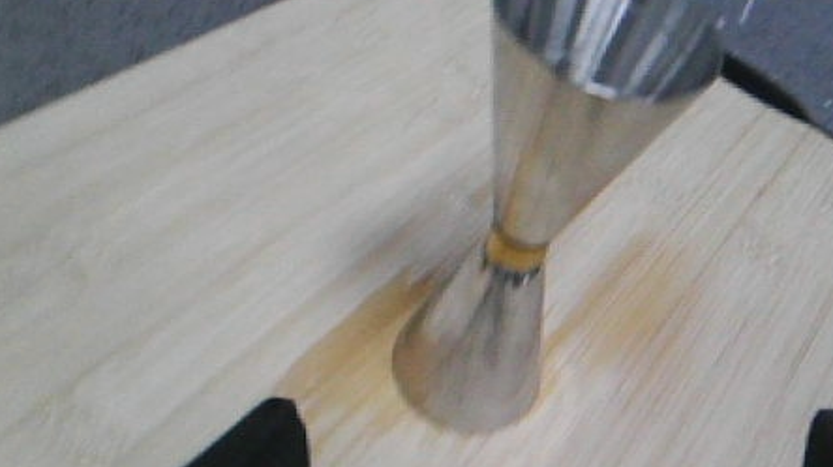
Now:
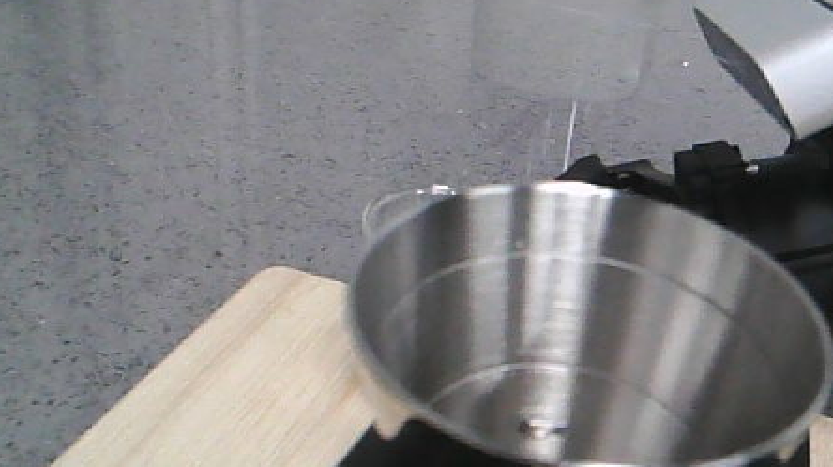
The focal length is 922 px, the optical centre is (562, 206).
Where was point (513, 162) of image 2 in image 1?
out of view
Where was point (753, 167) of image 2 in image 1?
moved
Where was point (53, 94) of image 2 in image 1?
out of view
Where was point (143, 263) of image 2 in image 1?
out of view
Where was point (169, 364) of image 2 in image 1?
out of view
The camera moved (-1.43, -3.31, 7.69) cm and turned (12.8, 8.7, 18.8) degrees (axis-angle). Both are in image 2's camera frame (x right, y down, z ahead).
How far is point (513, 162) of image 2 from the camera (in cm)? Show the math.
Match in image 1: out of view, so can't triangulate
Depth by eye ≈ 50.4 cm
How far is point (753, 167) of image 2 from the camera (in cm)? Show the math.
Match in image 1: it moved, so can't triangulate
Depth by eye ≈ 29.0 cm
